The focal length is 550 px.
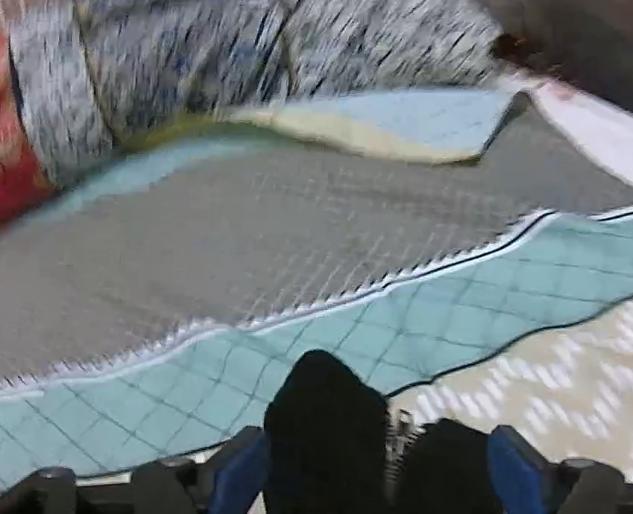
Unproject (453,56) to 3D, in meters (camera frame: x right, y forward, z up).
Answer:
(0.130, 0.520, 0.203)

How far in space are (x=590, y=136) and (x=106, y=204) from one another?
1.456 ft

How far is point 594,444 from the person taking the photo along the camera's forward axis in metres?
0.21

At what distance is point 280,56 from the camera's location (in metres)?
0.55

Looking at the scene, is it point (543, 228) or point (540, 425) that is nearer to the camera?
point (540, 425)

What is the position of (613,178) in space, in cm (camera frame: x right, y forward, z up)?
(22.1, 37.8, 6.5)

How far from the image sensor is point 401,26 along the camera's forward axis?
53.4 cm

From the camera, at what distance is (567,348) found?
0.26m

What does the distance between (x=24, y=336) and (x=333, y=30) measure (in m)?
0.41

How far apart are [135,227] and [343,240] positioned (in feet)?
0.63

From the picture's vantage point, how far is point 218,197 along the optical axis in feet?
1.54

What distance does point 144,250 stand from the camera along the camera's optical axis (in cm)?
43.0

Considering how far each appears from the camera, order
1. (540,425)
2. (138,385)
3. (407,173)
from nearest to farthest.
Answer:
1. (540,425)
2. (138,385)
3. (407,173)

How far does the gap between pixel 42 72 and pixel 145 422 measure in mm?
410

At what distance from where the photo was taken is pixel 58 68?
0.52 m

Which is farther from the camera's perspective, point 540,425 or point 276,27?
point 276,27

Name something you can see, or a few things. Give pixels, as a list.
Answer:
- black pants [336, 454]

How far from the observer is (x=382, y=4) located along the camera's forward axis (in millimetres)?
545
